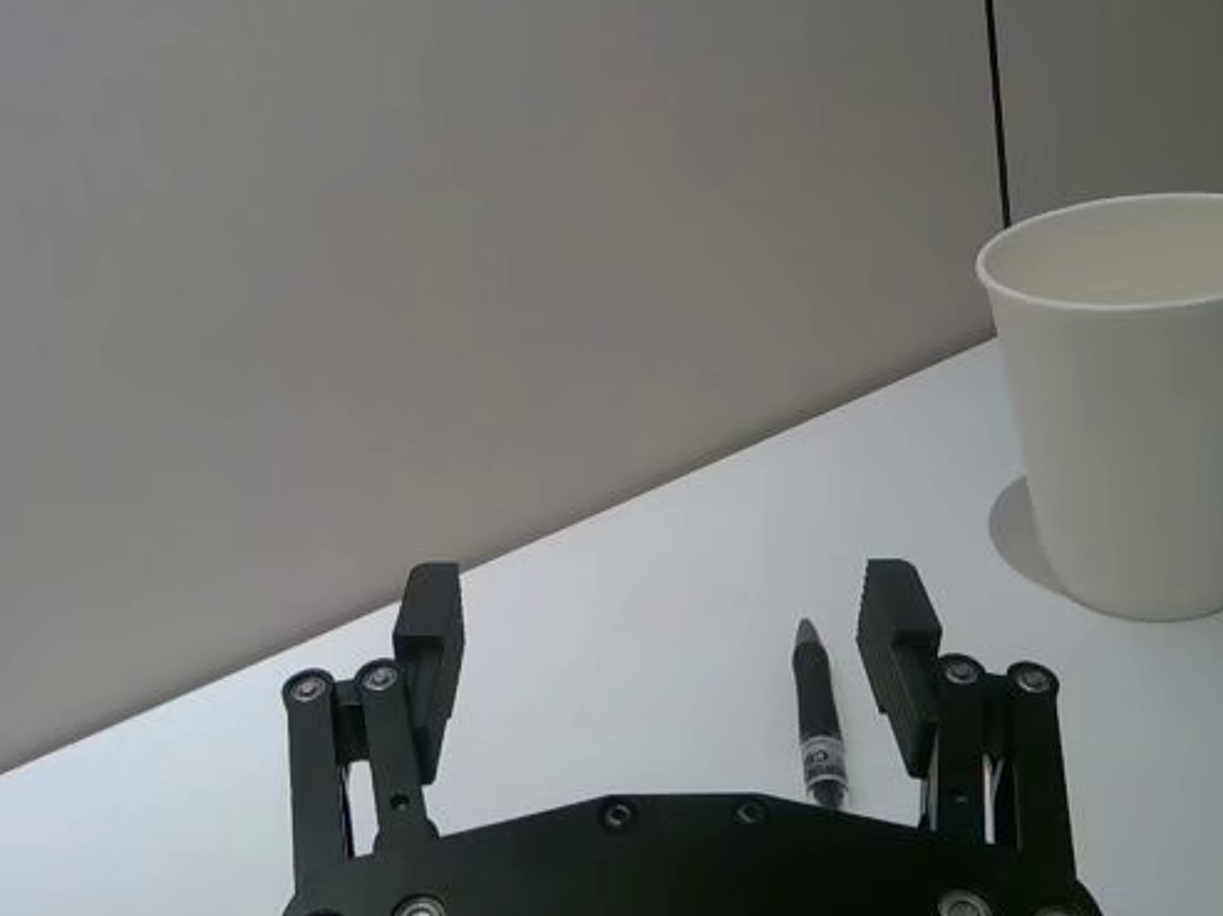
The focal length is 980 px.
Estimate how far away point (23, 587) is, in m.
0.354
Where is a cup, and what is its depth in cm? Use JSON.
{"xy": [1144, 311], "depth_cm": 24.8}
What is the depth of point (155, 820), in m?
0.328
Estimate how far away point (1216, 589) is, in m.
0.296
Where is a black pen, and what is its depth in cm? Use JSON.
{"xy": [814, 696], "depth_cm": 29.2}
